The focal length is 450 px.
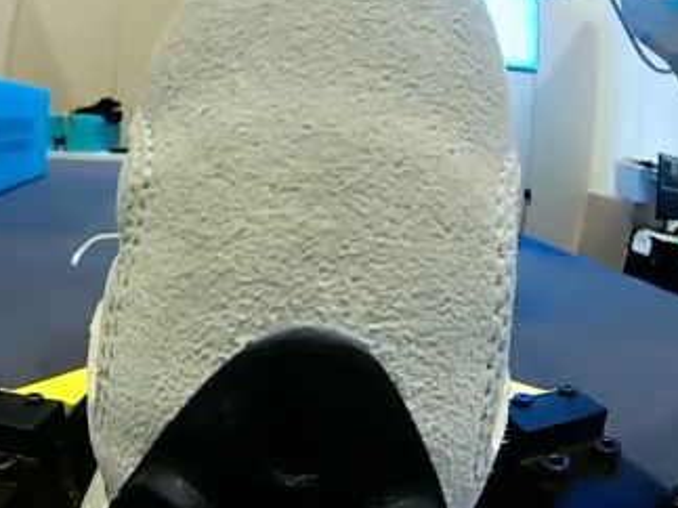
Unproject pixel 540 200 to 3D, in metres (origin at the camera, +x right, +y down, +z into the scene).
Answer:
(1.334, -0.314, 2.700)

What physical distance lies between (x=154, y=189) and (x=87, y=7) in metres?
2.73

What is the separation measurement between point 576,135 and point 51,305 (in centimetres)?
315.5

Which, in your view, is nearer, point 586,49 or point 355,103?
point 355,103

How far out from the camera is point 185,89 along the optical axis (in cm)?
5.3

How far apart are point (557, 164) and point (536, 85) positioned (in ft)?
1.77

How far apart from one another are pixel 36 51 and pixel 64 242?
256.9 centimetres

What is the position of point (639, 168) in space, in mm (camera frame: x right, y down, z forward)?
(1974, -471, 2373)

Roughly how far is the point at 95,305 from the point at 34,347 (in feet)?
0.18

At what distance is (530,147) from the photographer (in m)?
2.59

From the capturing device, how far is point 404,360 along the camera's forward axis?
54 millimetres

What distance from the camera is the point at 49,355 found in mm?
151

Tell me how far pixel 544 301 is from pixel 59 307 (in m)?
0.31

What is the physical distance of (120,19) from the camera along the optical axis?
1.99m

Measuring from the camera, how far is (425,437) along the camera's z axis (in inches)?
2.14

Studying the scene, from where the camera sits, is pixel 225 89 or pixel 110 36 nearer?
pixel 225 89

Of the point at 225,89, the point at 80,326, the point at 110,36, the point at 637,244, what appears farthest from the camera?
the point at 637,244

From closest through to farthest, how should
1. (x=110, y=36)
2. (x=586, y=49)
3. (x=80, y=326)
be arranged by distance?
(x=80, y=326) < (x=110, y=36) < (x=586, y=49)

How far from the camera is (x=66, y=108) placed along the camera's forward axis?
2.07m

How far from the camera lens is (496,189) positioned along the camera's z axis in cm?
5.9

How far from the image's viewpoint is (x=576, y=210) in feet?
9.20

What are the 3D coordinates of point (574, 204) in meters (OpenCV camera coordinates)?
(1.654, -0.293, 2.788)

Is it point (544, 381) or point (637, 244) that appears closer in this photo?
point (544, 381)
